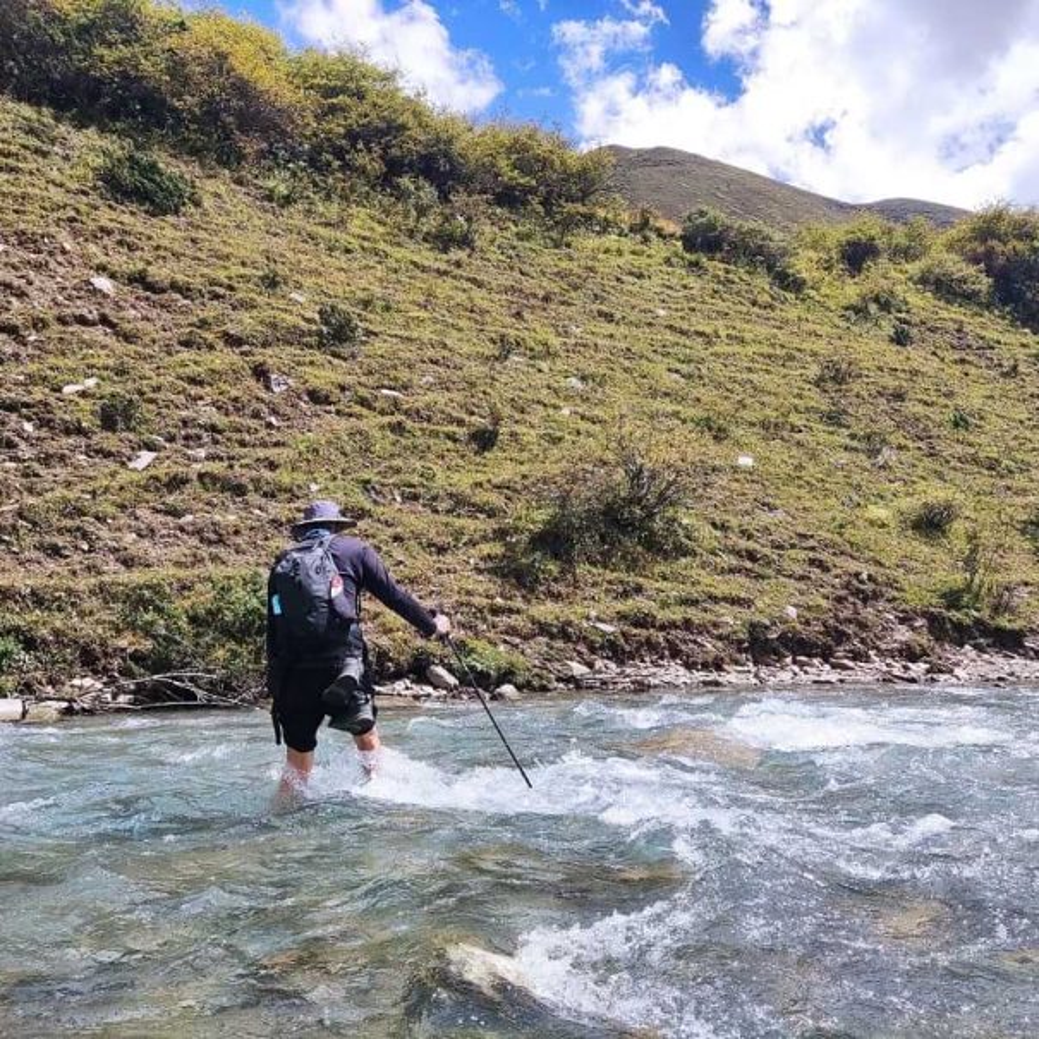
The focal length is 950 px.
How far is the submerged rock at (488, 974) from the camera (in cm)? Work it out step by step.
Edge pixels: (446, 961), (527, 986)
Physical size ≈ 37.6 cm
Apparent size = √((527 - 446)² + (986 - 961)²) = 85 px
Depth = focal length · physical size / apparent size = 950 · 37.6 / 85 = 420.2 cm
